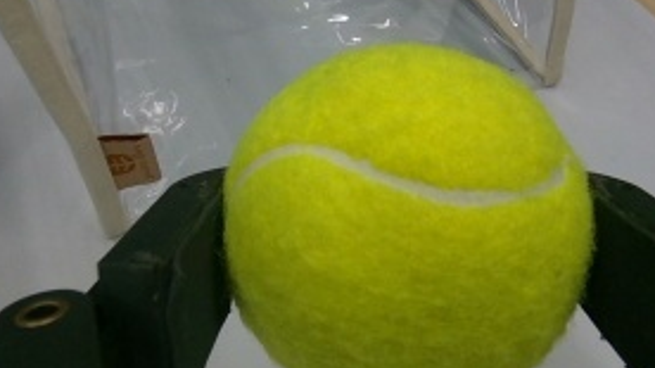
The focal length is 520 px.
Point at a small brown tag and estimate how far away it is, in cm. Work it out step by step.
Location: (129, 160)
Edge pixels: (110, 163), (152, 153)
Size in pixels = sqrt((152 - 110)^2 + (163 - 153)^2) = 43 px
True size ≈ 1.6 cm
Depth = focal length * true size / size in pixels = 520 * 1.6 / 43 = 19.3 cm
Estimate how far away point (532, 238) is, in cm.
7.2
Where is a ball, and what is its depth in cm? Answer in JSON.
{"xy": [404, 229], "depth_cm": 6.9}
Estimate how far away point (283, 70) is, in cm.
29.1
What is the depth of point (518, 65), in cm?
30.5
